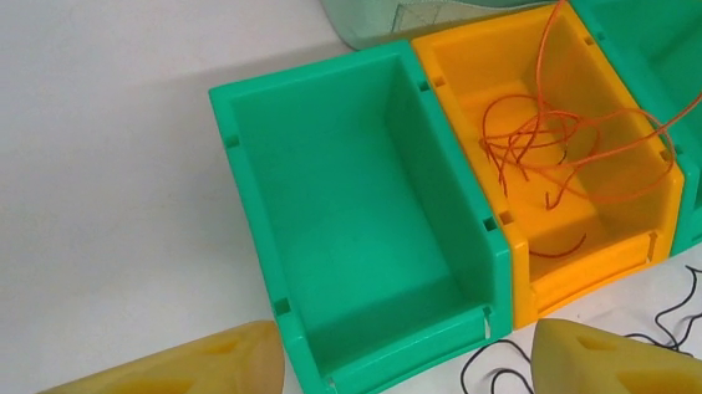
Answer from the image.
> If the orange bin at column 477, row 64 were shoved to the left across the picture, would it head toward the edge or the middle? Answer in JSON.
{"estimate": "the middle"}
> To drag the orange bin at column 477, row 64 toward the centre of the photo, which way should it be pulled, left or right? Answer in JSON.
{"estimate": "left"}
